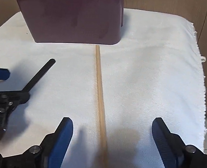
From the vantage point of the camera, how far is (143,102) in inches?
6.44

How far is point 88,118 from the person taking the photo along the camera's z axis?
0.161m

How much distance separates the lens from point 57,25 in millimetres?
228

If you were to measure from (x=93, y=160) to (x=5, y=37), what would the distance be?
1.193ft

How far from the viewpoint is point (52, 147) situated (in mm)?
81

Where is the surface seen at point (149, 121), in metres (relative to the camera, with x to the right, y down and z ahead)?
(0.049, 0.040, 0.148)

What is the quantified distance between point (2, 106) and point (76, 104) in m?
0.088

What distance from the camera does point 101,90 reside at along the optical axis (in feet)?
0.601

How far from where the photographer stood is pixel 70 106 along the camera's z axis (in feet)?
0.568

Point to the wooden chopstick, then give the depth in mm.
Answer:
(100, 110), 166 mm

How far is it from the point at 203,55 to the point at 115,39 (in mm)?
300

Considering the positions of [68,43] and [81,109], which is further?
[68,43]

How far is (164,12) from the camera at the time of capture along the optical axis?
31.3cm

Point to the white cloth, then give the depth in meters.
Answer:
(161,74), 0.187 meters

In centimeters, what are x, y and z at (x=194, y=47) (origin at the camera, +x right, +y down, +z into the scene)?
(16.0, -6.5, 22.0)

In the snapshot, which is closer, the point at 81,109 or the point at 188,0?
the point at 81,109

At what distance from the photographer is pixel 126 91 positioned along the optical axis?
178 mm

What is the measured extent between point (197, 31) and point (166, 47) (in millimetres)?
188

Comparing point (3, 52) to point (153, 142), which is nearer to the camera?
point (153, 142)

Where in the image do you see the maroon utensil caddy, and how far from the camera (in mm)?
(74, 14), 205 mm
